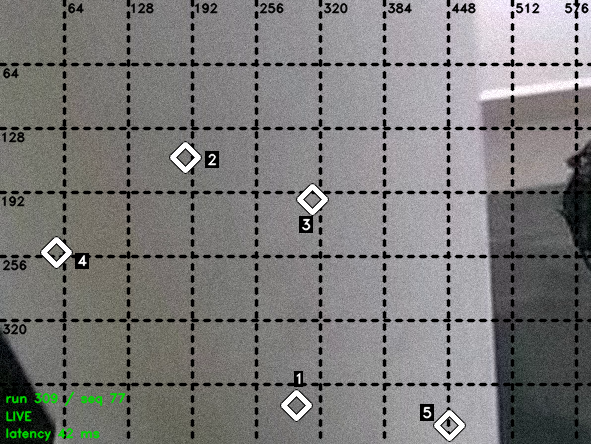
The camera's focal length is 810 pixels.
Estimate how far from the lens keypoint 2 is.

5.8 centimeters

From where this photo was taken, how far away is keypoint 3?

6.2 centimeters

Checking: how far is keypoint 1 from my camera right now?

6.5 centimeters

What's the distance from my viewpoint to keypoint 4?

6.2 centimeters

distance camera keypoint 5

7.3 centimeters

